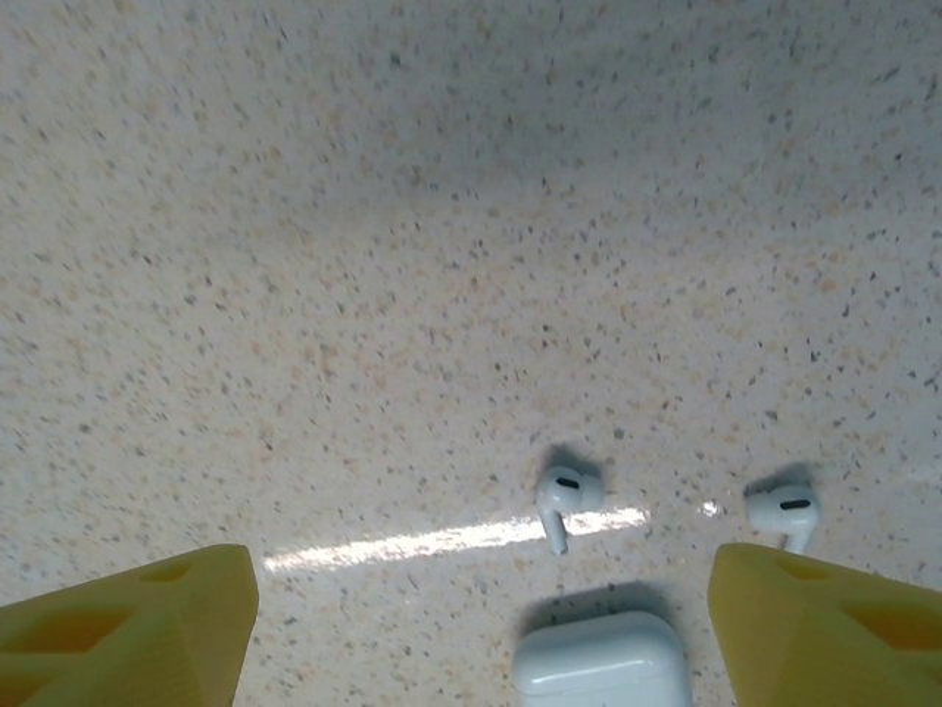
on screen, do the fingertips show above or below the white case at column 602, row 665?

above

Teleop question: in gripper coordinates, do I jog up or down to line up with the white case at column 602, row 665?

down

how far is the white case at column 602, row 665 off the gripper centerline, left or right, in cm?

right 4.3cm

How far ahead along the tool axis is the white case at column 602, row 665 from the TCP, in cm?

6.2cm

